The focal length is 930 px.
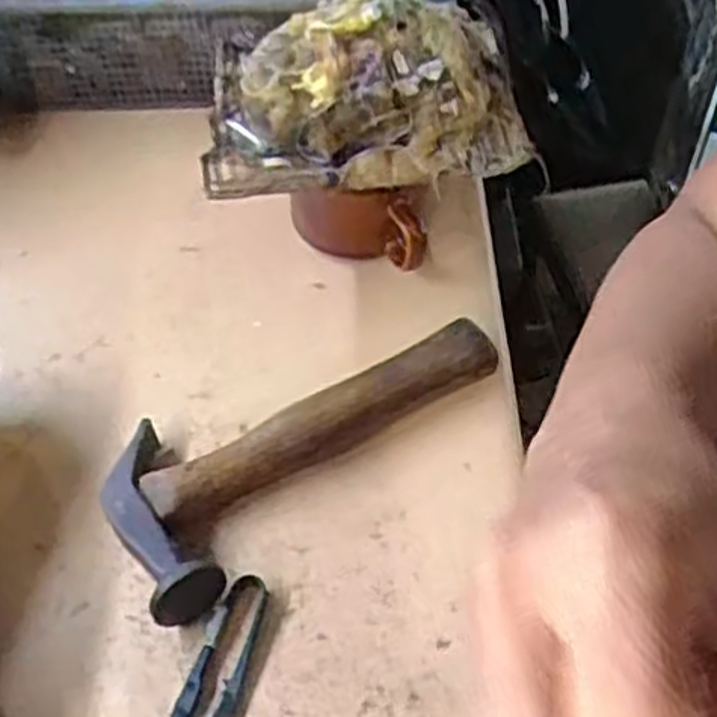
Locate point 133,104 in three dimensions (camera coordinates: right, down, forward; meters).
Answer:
(-0.147, -0.166, 0.623)

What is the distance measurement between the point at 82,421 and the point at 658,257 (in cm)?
28.4

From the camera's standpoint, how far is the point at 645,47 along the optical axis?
1161mm

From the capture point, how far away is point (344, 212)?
48.9 centimetres

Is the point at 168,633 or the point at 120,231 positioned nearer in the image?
the point at 168,633

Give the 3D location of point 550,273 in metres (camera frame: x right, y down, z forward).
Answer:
(0.178, -0.078, 0.864)

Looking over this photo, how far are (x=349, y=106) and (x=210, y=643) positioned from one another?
256 mm

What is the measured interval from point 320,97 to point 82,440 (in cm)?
20.2

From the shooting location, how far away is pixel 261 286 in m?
0.52

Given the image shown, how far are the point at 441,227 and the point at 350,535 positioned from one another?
193 millimetres

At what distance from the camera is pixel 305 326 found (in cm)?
49.9

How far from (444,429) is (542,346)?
1.307ft

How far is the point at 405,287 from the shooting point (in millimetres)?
519

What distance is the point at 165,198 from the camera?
0.55m

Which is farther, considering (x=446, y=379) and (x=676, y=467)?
(x=446, y=379)

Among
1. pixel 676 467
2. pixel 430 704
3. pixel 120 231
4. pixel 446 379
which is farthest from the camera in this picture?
pixel 120 231

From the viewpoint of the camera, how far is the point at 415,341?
47.7 cm

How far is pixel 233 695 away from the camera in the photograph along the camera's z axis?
378 millimetres

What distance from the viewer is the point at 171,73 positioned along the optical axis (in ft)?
1.92

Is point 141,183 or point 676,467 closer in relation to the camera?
point 676,467

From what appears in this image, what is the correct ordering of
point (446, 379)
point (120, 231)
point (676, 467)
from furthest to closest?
1. point (120, 231)
2. point (446, 379)
3. point (676, 467)

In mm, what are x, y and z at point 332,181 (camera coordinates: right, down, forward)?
(-13, -88, 469)

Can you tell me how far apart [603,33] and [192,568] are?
0.98 m
